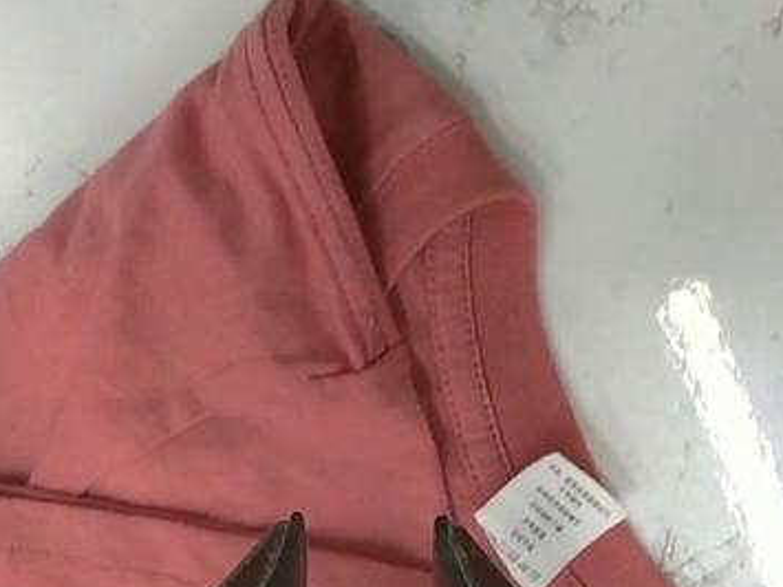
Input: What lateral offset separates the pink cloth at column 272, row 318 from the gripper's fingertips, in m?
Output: 0.022 m to the left
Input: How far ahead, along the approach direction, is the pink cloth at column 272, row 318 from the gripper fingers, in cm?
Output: 6.9 cm
